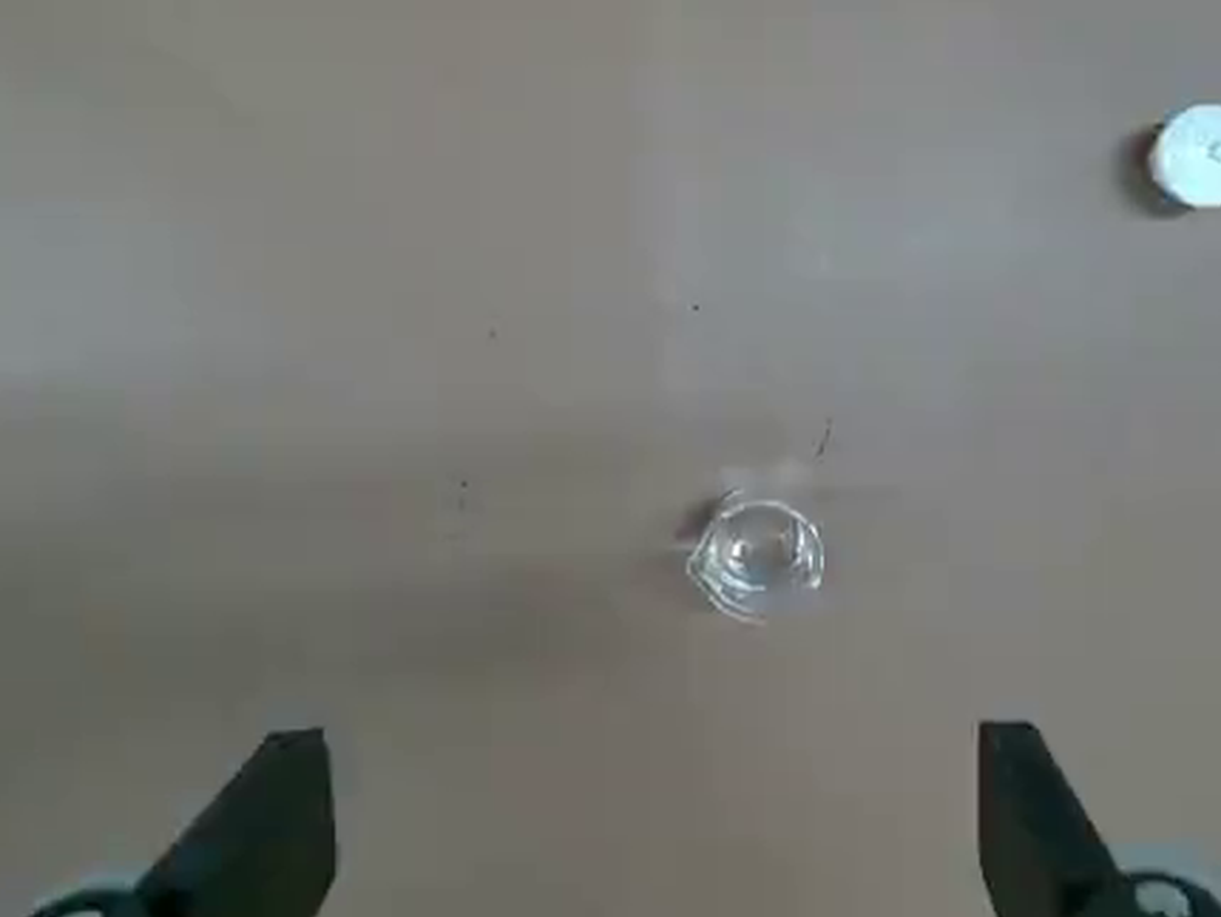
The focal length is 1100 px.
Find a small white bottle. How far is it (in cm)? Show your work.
Location: (1199, 157)
Edges: (1202, 103), (1202, 208)
Size in pixels = 208 - 103 = 105 px
True size ≈ 5.3 cm
Depth = focal length × true size / size in pixels = 1100 × 5.3 / 105 = 55.5 cm
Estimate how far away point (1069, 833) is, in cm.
10.9
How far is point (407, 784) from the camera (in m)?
0.593
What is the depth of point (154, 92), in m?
0.589
